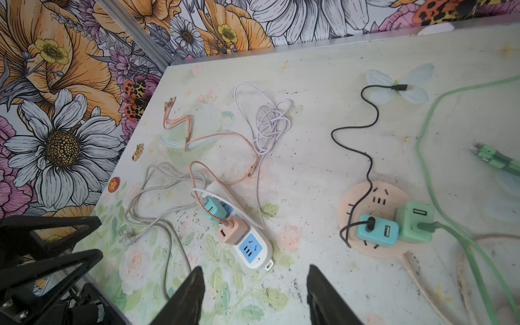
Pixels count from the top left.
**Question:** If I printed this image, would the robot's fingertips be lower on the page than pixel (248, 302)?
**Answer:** No.

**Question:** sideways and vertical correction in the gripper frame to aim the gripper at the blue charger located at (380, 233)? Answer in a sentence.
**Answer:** To center the blue charger located at (380, 233) on the tool axis, the gripper moves 15.0 cm to the right and 6.9 cm down.

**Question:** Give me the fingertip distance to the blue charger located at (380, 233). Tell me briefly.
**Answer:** approx 19.2 cm

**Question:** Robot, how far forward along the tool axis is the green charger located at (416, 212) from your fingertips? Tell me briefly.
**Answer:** About 10.3 cm.

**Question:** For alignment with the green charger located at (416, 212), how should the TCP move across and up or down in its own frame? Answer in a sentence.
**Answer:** Go 18.8 cm to the right and 4.5 cm down.

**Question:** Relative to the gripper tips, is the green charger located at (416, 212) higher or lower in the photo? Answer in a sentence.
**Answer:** The green charger located at (416, 212) is higher in the photo.

